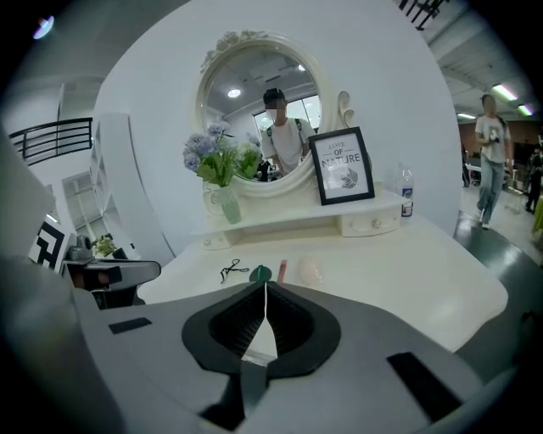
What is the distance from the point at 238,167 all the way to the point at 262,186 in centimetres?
15.9

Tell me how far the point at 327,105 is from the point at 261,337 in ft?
1.882

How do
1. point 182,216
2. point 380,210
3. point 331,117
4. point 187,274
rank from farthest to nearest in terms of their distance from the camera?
point 182,216 → point 187,274 → point 331,117 → point 380,210

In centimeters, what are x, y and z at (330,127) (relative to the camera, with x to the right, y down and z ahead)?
(18.1, -27.6, 31.6)

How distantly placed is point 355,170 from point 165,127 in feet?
2.967

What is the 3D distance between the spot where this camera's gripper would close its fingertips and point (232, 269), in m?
0.265

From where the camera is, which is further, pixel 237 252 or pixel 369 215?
pixel 237 252

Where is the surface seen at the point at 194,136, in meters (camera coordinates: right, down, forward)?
(-0.202, -0.223, 0.279)

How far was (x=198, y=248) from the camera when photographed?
0.546 m

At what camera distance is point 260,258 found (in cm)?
36.3

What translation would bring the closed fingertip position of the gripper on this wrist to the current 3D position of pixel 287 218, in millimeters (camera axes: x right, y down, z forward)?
(55, -56, 250)

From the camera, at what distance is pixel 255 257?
0.374m

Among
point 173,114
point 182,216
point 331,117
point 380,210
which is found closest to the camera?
point 380,210

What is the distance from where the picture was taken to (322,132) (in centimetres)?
33.4

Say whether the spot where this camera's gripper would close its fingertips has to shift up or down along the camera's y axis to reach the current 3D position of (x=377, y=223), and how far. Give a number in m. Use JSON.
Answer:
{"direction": "up", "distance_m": 0.042}

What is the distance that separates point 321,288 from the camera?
21.1 cm

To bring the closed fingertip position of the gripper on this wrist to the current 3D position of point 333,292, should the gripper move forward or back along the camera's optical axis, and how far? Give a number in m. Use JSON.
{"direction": "forward", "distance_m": 0.088}

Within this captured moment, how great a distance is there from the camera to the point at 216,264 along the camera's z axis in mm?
384

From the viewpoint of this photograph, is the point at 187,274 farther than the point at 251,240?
No

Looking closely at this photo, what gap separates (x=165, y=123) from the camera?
0.482 m

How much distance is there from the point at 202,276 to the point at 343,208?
1.458 ft

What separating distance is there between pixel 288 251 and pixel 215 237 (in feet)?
0.914

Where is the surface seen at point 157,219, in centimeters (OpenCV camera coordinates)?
(-89.1, 0.6, 82.2)

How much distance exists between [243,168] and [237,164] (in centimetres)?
4.6

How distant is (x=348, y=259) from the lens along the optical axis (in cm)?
25.4

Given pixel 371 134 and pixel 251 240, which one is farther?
pixel 251 240

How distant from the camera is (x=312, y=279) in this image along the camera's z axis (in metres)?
0.231
